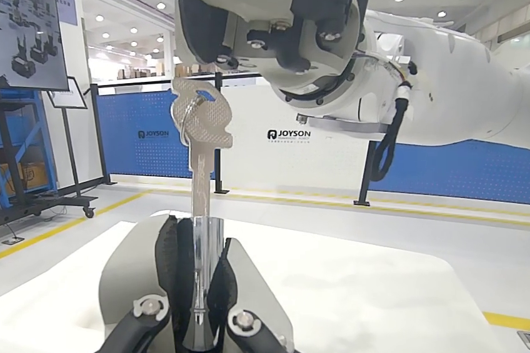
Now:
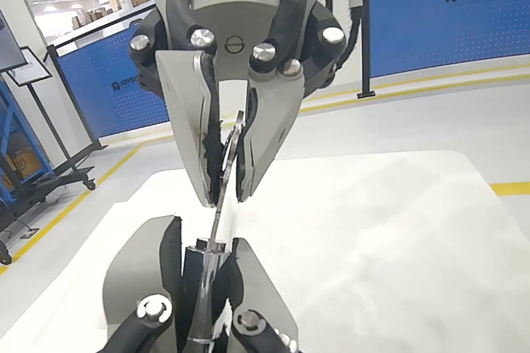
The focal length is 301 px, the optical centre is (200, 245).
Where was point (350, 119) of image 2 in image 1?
[345, 218]
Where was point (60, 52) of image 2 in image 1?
[100, 91]
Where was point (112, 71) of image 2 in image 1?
[141, 121]
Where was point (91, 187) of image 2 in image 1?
[89, 215]
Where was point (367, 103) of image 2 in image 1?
[362, 210]
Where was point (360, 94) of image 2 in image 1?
[356, 201]
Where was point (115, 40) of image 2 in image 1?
[150, 97]
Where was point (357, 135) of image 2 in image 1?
[348, 235]
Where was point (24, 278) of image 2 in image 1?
out of view
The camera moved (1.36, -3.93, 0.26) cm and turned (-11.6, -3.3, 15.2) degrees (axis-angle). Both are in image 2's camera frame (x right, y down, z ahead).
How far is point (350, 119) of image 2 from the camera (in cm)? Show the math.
In image 1: (345, 218)
Lens distortion: small
Corrected for the turn = (345, 218) rotated by (11.6, 3.3, -15.2) degrees = (354, 110)
Shift in y = 110 - 119 = -9 px, too small to triangulate
Depth ~ 223.4 cm
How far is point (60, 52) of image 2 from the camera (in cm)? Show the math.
In image 1: (100, 91)
Lens distortion: too large to triangulate
Depth ~ 314.0 cm
